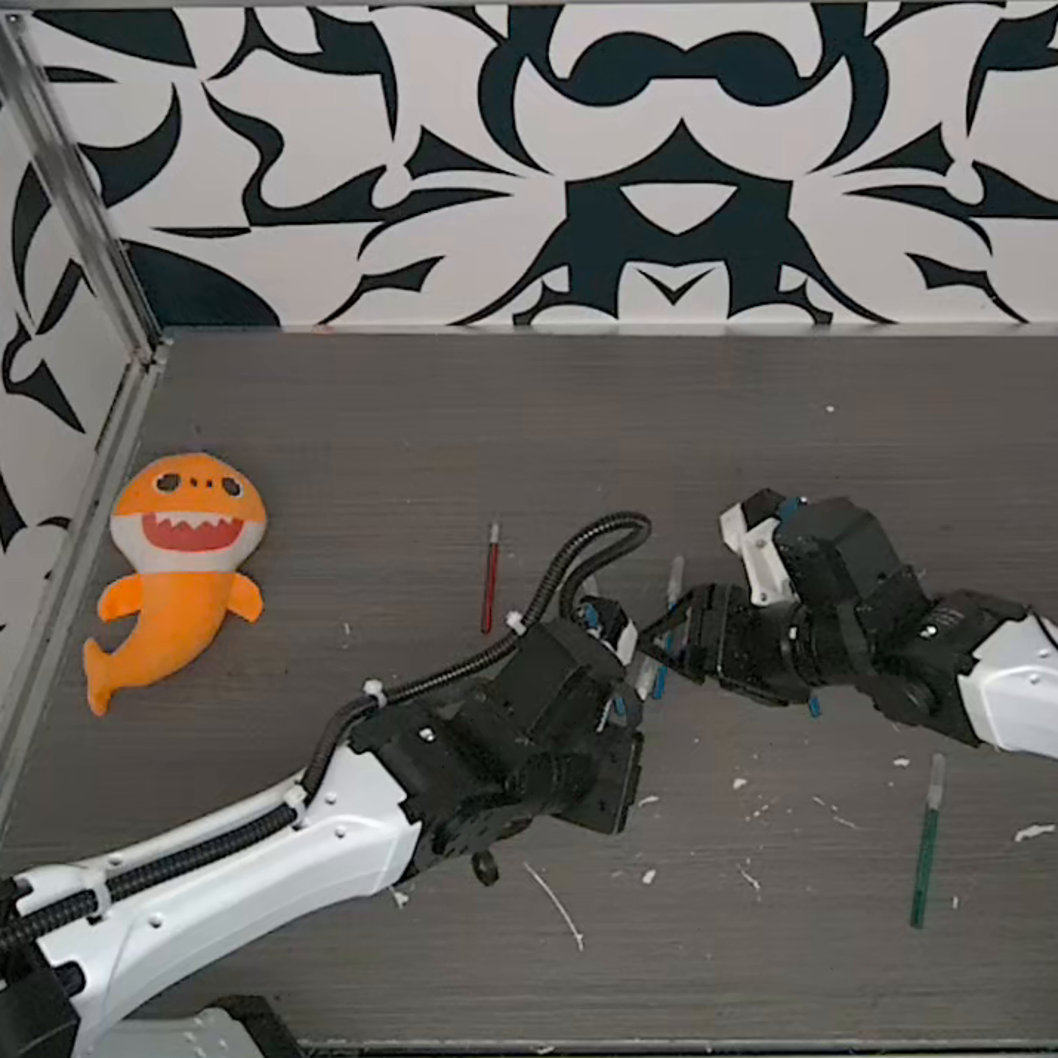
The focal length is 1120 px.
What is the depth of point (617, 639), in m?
0.770
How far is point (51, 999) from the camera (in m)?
0.418
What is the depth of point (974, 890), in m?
0.862
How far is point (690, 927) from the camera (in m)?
0.848
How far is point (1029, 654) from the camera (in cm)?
60.2
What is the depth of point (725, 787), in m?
0.910
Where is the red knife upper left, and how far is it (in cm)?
(487, 601), 101.2 cm
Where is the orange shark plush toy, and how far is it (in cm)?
(185, 526), 96.6 cm
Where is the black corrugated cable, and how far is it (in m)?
(293, 805), 0.520 m
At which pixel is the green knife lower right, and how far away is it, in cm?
(931, 816), 89.4 cm
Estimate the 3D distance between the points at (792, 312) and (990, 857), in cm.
62.0
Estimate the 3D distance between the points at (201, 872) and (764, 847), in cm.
51.2
